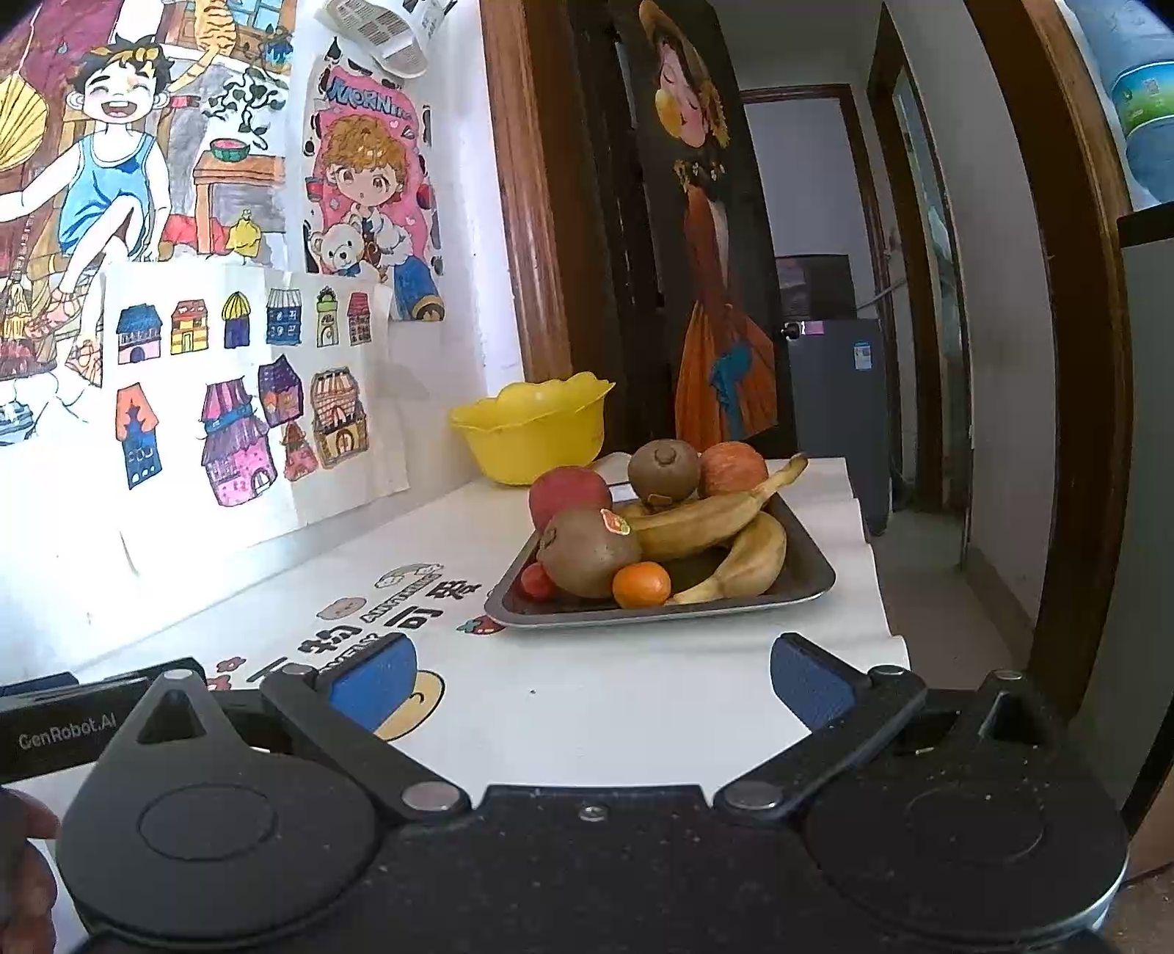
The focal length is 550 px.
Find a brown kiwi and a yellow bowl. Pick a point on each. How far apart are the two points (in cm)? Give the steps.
Brown kiwi: at (585, 544), depth ≈ 32.3 cm
Yellow bowl: at (523, 432), depth ≈ 62.6 cm
Offset in the image plane ≈ 13.1 cm
Depth offset = 62.6 - 32.3 = 30.3 cm
Straight-line distance = √(offset in the image plane² + depth offset²) = √(13.1² + 30.3²) = 33.0 cm
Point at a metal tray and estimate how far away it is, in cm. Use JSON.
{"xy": [805, 577], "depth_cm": 30.2}
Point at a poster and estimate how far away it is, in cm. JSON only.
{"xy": [250, 415], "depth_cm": 43.5}
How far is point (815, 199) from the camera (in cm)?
212.8
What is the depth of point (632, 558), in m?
0.333
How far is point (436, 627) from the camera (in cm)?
33.1
